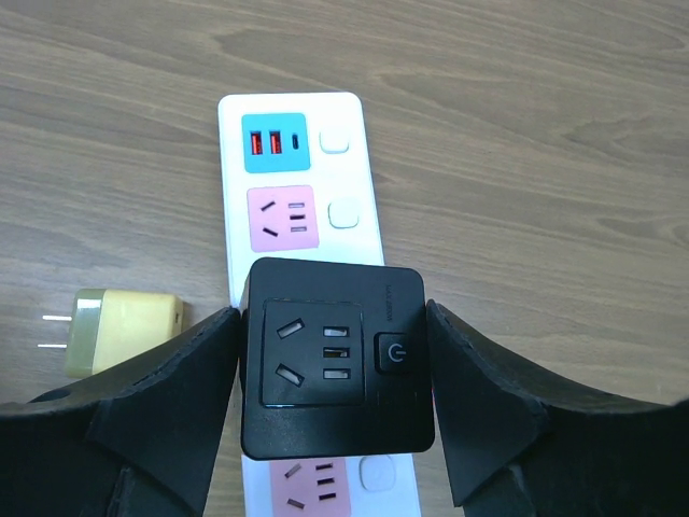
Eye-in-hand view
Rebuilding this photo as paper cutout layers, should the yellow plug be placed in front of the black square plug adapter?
no
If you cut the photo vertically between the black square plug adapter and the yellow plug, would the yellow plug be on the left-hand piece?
yes
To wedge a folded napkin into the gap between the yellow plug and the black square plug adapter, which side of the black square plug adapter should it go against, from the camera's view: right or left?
left
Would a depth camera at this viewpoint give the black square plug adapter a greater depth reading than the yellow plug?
no
